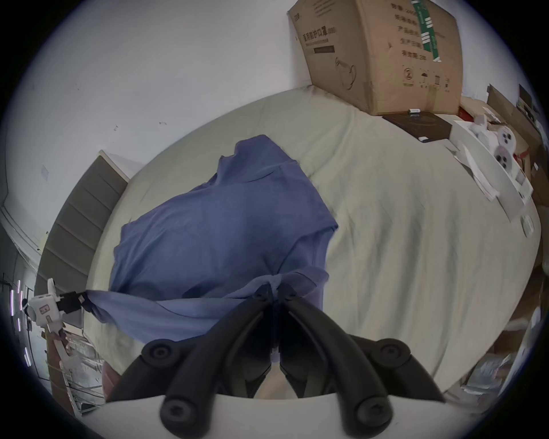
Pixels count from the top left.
Find the depth of pixel (220, 250). Report lengths in m. Return JSON.
=> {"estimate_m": 0.249}
Depth of pixel (297, 125) from the viewer, in m? Return JSON.
=> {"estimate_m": 0.415}
Find the real distance, not the image one, between pixel (275, 125) and pixel (227, 112). Report lengths in m. Return JSON.
=> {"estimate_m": 0.536}
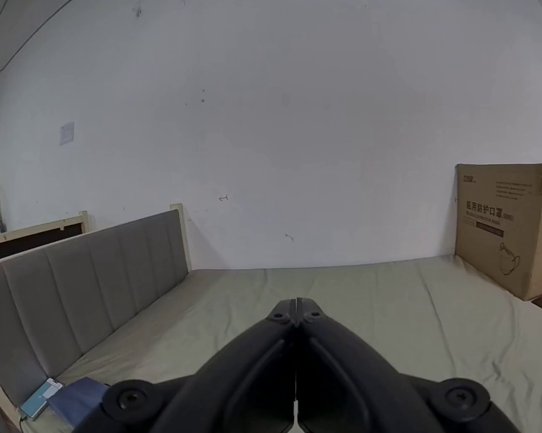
Find the depth of pixel (311, 181). Report lengths in m. Return JSON.
=> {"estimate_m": 1.156}
Depth of pixel (362, 117) from the viewer, in m? Return JSON.
=> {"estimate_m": 1.053}
Find the real distance, not the image one, between pixel (362, 117) and pixel (108, 181). Report lengths in m. Return JSON.
=> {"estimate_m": 1.594}
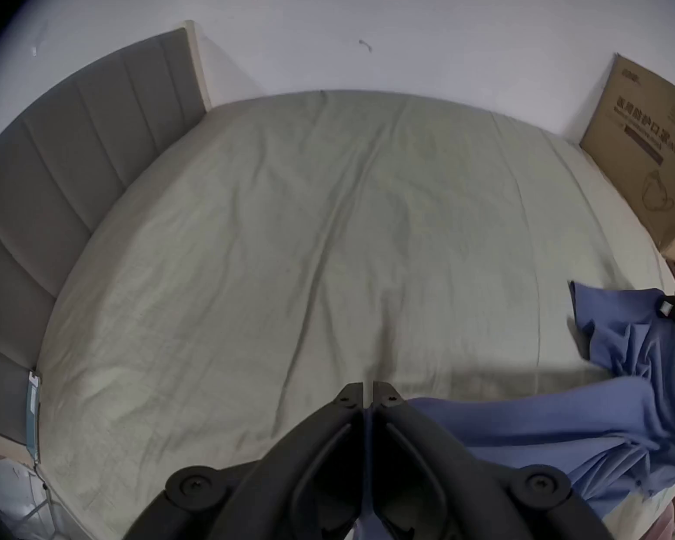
Find the depth of pixel (211, 419). Report lengths in m. Return JSON.
=> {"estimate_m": 0.181}
Depth of pixel (360, 331) from the viewer, in m? Return JSON.
=> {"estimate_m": 0.225}
Find the real distance, not the image one, between pixel (517, 236) and pixel (534, 223). Report lengths in m. Return JSON.
=> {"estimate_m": 0.063}
